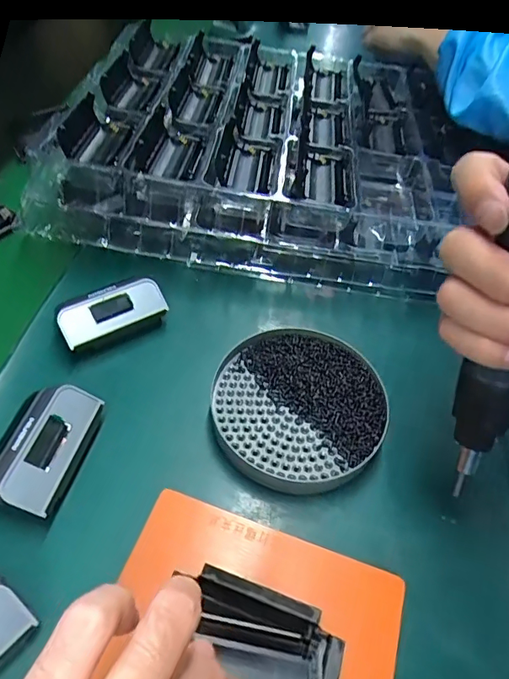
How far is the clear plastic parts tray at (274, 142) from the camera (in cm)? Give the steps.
Opposite edges: (31, 139), (457, 217)
Real span ≈ 42.2 cm
Apparent span = √((457 − 31)² + (217 − 139)²) = 433 px
Focal length ≈ 470 px
Depth = focal length × real span / apparent span = 470 × 42.2 / 433 = 45.8 cm
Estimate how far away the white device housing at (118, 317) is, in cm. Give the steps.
Opposite edges: (61, 335), (160, 289)
Real span ≈ 8.0 cm
Apparent span = √((160 − 61)² + (335 − 289)²) = 109 px
Depth = focal length × real span / apparent span = 470 × 8.0 / 109 = 34.5 cm
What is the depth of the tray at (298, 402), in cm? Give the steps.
Opposite edges: (210, 411), (388, 411)
Real span ≈ 12.0 cm
Apparent span = 388 − 210 = 178 px
Depth = focal length × real span / apparent span = 470 × 12.0 / 178 = 31.7 cm
